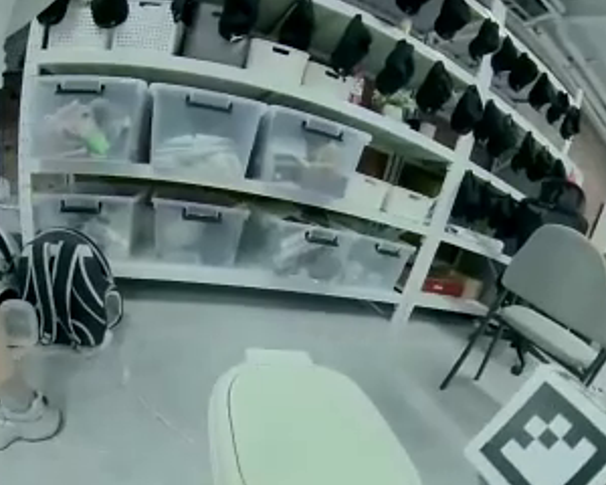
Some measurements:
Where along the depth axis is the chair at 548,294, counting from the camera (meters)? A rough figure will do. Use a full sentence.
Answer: Relative to the camera, the chair at 548,294 sits at a depth of 0.9 m.
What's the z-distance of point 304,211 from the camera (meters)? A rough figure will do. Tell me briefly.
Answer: The image puts point 304,211 at a depth of 1.5 m.
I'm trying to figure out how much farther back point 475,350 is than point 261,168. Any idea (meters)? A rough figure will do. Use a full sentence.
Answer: The distance from the camera to point 475,350 minus the distance to point 261,168 comes out to 0.4 m.
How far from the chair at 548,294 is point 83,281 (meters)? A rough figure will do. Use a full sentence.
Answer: The direct distance between point 83,281 and the chair at 548,294 works out to 1.5 m.
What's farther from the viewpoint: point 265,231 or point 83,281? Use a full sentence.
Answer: Comparing point 265,231 with point 83,281, the object at greater depth is point 265,231.
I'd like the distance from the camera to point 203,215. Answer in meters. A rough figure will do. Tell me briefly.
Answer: The scene depth at point 203,215 is 1.3 m.
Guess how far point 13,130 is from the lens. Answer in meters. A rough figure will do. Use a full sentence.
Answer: From the viewpoint of this photo, point 13,130 is 1.3 m away.
